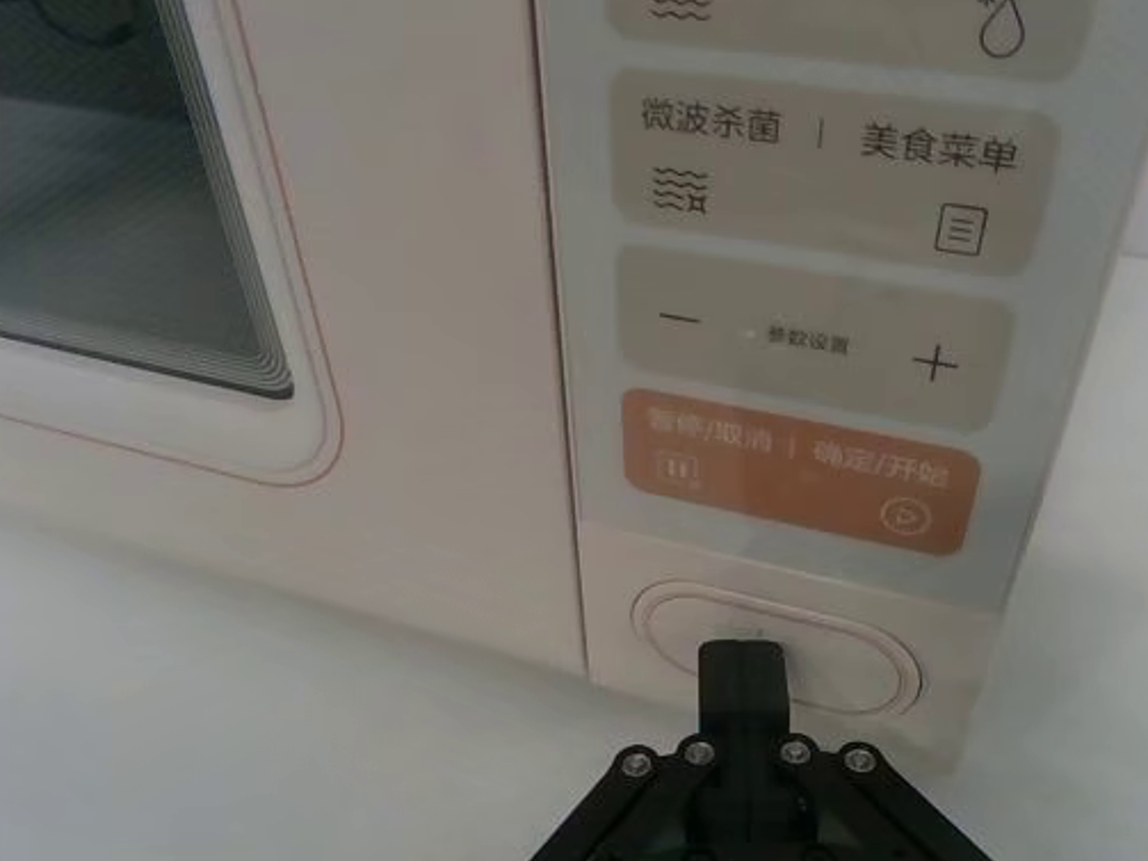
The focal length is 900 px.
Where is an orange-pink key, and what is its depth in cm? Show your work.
Location: (797, 471)
Opposite edges: (625, 436), (973, 508)
Size in pixels = √((973 − 625)² + (508 − 436)²) = 355 px
Real size ≈ 5.9 cm
Distance = focal length × real size ÷ size in pixels = 900 × 5.9 ÷ 355 = 15.0 cm
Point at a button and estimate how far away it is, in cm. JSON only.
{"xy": [841, 668], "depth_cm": 17.1}
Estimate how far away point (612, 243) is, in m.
0.135
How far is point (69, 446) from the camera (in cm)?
21.5
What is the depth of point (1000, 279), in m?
0.120
